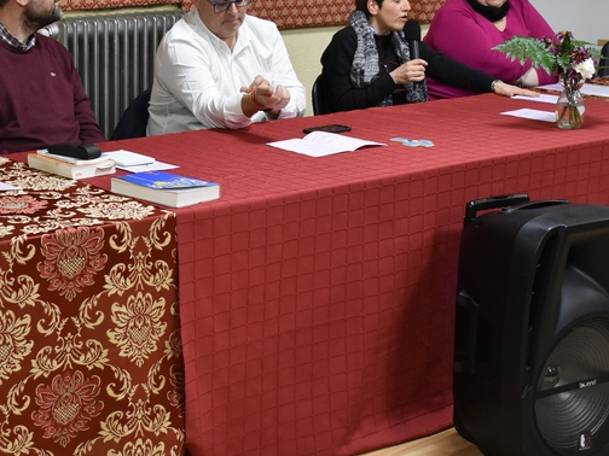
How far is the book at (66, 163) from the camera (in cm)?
322.8
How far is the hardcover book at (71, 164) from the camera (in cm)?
322.8
